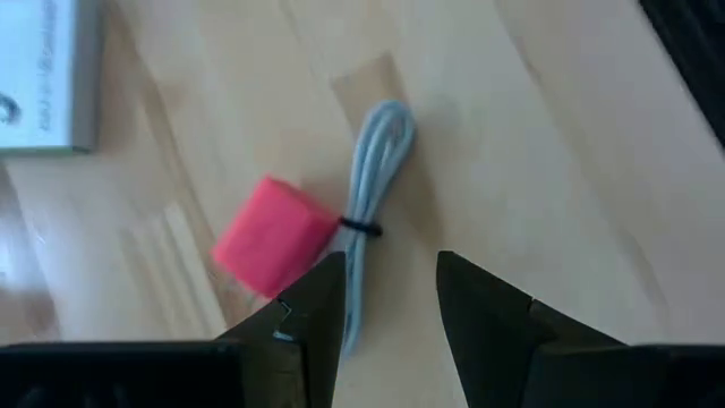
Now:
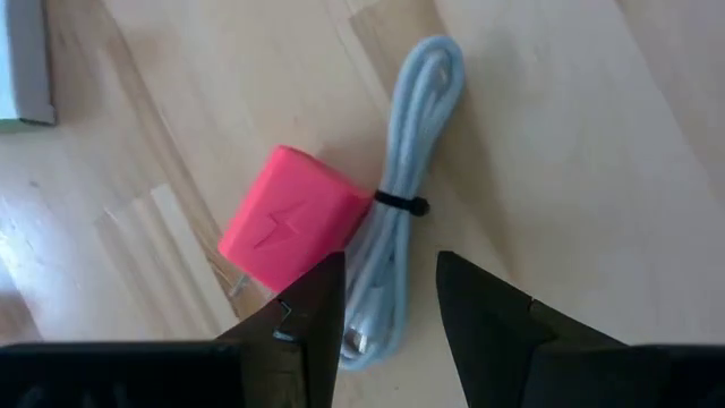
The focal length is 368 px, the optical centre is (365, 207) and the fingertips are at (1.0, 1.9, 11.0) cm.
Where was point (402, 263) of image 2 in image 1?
[359, 276]
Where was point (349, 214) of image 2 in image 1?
[318, 234]
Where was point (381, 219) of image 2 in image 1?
[343, 239]
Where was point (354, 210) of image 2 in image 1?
[322, 230]
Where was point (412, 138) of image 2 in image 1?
[370, 176]
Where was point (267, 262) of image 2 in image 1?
[251, 269]
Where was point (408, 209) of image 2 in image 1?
[365, 231]
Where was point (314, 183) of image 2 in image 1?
[290, 207]
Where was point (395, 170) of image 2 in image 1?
[356, 201]
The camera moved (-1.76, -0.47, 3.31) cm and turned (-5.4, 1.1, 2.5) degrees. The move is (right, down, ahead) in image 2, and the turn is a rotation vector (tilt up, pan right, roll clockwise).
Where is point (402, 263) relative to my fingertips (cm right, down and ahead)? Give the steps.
Same point in image 1: (359, 276)
Lens distortion: small
With the camera's turn undone = (359, 276) rotated by (5.4, -1.1, -2.5) degrees = (354, 241)
Shift in x = 354 - 402 = -48 px
Pixels from centre = 354 - 365 = -11 px
Depth = (focal length * move right - pixels from centre * move ahead) / shift = (368 * (-1.76) - (-11) * 3.31) / (-48) = (-647.68 - (-36.41)) / (-48) = -611.27 / (-48) = 12.7 cm
Right of the camera = (x - centre x) * depth / focal length = (402 - 365) * 12.7 / 368 = 1.3 cm
Down from the camera = (y - centre y) * depth / focal length = (263 - 207) * 12.7 / 368 = 1.9 cm
Offset = (right, down, depth) - fingertips = (1.3, 1.9, 12.7) - (1.0, 1.9, 11.0) = (0.3, 0.0, 1.7) cm
If I closed now, would that point be between the fingertips? no
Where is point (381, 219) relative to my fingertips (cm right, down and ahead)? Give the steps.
Same point in image 1: (343, 239)
Lens distortion: small
With the camera's turn undone = (343, 239) rotated by (5.4, -1.1, -2.5) degrees = (337, 205)
Shift in x = 337 - 381 = -44 px
Pixels from centre = 337 - 365 = -28 px
Depth = (focal length * move right - pixels from centre * move ahead) / shift = (368 * (-1.76) - (-28) * 3.31) / (-44) = (-647.68 - (-92.68)) / (-44) = -555 / (-44) = 12.6 cm
Right of the camera = (x - centre x) * depth / focal length = (381 - 365) * 12.6 / 368 = 0.5 cm
Down from the camera = (y - centre y) * depth / focal length = (219 - 207) * 12.6 / 368 = 0.4 cm
Offset = (right, down, depth) - fingertips = (0.5, 0.4, 12.6) - (1.0, 1.9, 11.0) = (-0.5, -1.5, 1.6) cm
If I closed now, would that point be between the fingertips? no
